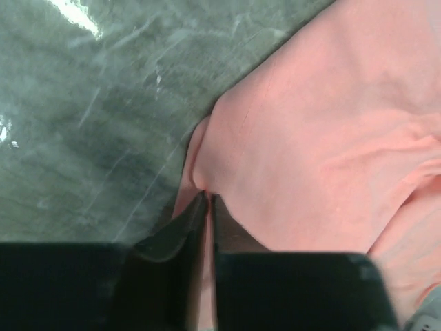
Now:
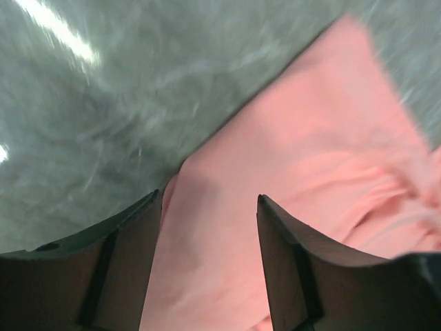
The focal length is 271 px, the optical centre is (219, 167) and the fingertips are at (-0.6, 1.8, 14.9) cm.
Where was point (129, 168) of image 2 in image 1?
[144, 101]
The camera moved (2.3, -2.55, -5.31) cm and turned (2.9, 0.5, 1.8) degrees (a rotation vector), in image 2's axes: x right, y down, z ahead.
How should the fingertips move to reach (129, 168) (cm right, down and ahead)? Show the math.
Same point in image 1: (144, 101)
Lens distortion: small
Corrected for the turn = (144, 101) rotated by (-2.9, -0.5, -1.8) degrees = (140, 118)
Parallax in y = 118 - 168 = -50 px
Pixels from centre = 118 - 167 = -49 px
Depth = (focal length * move down - pixels from centre * move ahead) / parallax = (271 * (-2.55) - (-49) * (-5.31)) / (-50) = (-691.05 - 260.19) / (-50) = -951.24 / (-50) = 19.0 cm
Right of the camera = (x - centre x) * depth / focal length = (129 - 219) * 19.0 / 271 = -6.3 cm
Down from the camera = (y - centre y) * depth / focal length = (168 - 167) * 19.0 / 271 = 0.1 cm
From the fingertips = (right, down, depth) - fingertips = (-6.3, 0.1, 19.0) - (-0.6, 1.8, 14.9) = (-5.7, -1.7, 4.1) cm
Between the fingers? no
